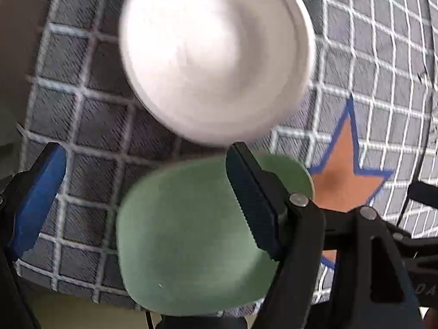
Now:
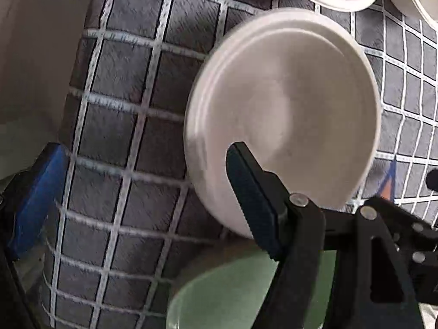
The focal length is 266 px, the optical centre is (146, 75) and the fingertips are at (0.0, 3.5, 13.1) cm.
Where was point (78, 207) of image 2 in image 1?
[39, 128]
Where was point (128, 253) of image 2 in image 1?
[83, 175]
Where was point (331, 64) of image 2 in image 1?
out of view
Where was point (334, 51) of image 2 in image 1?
out of view
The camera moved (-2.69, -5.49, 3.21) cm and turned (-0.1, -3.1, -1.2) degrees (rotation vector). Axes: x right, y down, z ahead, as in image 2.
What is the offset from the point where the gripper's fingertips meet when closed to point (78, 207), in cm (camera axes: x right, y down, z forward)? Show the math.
Same point in image 1: (39, 128)
Lens distortion: too large to triangulate
Estimated depth ≈ 17.0 cm
Right of the camera ≈ -4.8 cm
Down from the camera ≈ 9.5 cm
Offset = (right, down, depth) − fingertips = (-4.8, 9.5, 17.0) − (0.0, 3.5, 13.1) = (-4.8, 6.0, 3.9) cm
Between the fingers? no
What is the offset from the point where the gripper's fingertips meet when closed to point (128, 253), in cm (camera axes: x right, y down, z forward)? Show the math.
Same point in image 1: (83, 175)
Lens distortion: too large to triangulate
Estimated depth ≈ 16.7 cm
Right of the camera ≈ -1.3 cm
Down from the camera ≈ 13.4 cm
Offset = (right, down, depth) − fingertips = (-1.3, 13.4, 16.7) − (0.0, 3.5, 13.1) = (-1.3, 9.9, 3.6) cm
Between the fingers? no
